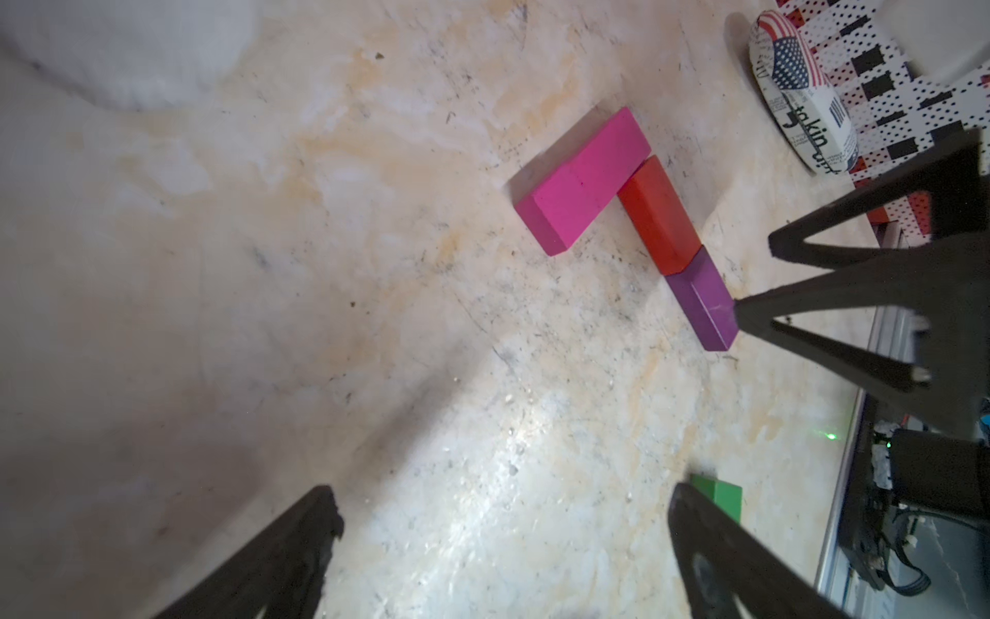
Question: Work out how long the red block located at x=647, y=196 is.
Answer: 0.060 meters.

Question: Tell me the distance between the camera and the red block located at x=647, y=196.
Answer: 0.193 meters.

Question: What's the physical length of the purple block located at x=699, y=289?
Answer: 0.058 meters.

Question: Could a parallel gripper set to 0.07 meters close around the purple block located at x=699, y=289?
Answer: Yes.

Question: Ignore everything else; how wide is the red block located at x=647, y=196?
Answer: 0.030 meters.

